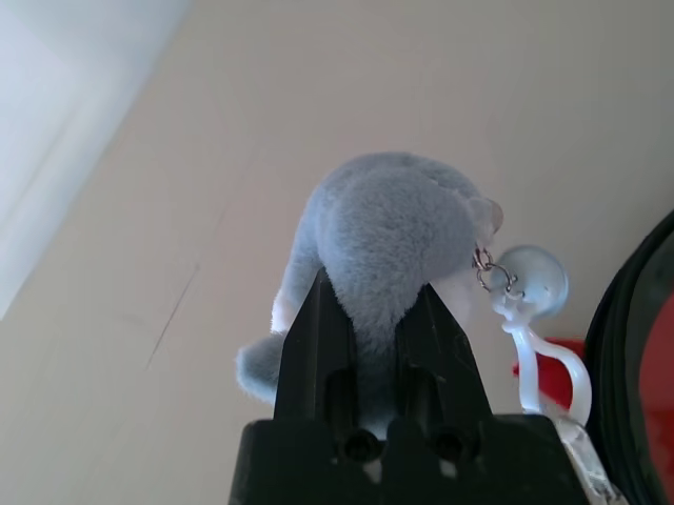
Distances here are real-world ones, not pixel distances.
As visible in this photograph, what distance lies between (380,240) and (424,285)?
16 mm

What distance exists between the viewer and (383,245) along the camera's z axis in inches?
4.00

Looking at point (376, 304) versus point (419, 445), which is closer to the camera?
point (419, 445)

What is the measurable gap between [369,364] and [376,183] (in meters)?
0.046

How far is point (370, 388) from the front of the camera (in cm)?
9.8

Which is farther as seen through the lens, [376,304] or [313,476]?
[376,304]

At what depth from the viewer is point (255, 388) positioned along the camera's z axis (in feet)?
0.360

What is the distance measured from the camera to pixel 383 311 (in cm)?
9.8

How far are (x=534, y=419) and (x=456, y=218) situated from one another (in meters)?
0.059

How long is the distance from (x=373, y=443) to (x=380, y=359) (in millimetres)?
37

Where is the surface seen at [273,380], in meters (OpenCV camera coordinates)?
(-0.017, 0.033, 0.109)

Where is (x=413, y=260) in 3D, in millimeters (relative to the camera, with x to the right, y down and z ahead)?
(19, 1, 102)

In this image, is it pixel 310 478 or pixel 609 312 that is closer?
pixel 310 478

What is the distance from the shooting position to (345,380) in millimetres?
83

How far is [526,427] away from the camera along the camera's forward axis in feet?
0.197

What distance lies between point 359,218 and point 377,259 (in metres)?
0.012

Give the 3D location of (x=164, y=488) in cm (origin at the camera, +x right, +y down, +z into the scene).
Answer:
(-10.4, 14.1, 25.0)

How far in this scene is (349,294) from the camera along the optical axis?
0.330ft

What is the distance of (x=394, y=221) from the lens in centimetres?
10.4

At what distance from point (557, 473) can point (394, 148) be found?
24.5cm

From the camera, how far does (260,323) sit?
0.885 ft

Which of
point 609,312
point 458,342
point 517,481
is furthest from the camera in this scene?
point 609,312

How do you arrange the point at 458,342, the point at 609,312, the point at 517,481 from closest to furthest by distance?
the point at 517,481
the point at 458,342
the point at 609,312
